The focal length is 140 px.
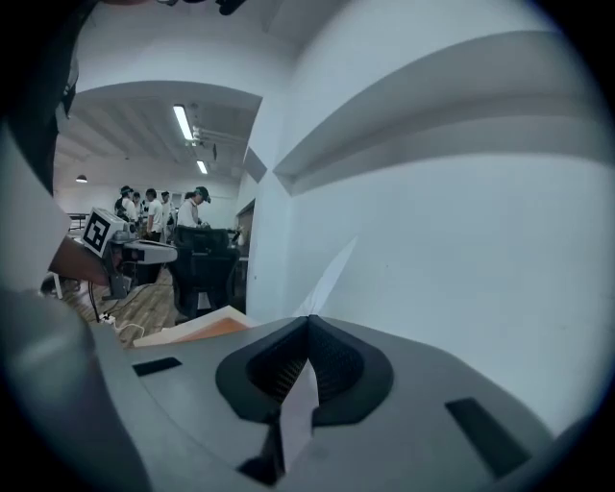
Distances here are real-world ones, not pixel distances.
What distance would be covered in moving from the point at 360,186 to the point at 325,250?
0.29 m

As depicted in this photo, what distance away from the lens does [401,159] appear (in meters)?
0.33

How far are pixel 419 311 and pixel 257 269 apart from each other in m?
0.90

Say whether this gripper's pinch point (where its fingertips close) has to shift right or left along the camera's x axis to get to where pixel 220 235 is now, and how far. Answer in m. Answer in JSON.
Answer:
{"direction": "left", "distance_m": 0.542}

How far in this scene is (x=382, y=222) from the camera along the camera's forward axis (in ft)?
1.27

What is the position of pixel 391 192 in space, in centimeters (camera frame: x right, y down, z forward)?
(23.5, -14.6, 36.3)

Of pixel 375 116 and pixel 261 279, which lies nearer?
pixel 375 116

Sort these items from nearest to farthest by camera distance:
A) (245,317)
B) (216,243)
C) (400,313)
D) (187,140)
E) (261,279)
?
(400,313) < (245,317) < (216,243) < (261,279) < (187,140)

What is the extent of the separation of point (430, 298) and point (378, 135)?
50.0cm

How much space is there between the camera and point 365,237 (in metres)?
0.44

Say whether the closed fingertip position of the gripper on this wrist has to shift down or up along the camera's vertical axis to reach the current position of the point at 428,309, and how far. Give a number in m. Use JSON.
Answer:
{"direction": "down", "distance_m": 0.095}

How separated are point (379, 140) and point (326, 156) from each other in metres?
0.29

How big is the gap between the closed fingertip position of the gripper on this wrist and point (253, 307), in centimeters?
104.4

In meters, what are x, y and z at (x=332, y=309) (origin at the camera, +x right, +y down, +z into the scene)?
(0.096, 0.258, 0.543)

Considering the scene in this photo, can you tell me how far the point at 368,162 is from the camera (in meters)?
0.43

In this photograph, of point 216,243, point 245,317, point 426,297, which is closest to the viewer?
point 426,297

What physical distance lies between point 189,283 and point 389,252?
122.1 centimetres

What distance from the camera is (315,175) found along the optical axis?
2.349 feet

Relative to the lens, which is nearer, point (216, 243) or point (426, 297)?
point (426, 297)

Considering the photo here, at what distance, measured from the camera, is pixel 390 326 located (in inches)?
13.07

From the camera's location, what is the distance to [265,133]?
82.5 cm

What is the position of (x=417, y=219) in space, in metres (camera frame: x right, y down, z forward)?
(0.266, -0.061, 0.301)

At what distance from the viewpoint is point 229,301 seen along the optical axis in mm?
1116

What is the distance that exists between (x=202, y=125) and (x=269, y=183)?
303.4 centimetres

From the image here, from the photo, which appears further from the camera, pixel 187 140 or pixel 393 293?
pixel 187 140

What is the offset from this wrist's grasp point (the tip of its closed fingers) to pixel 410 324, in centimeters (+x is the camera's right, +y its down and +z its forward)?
(26.0, 14.3, 18.1)

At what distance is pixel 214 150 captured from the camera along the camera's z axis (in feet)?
9.42
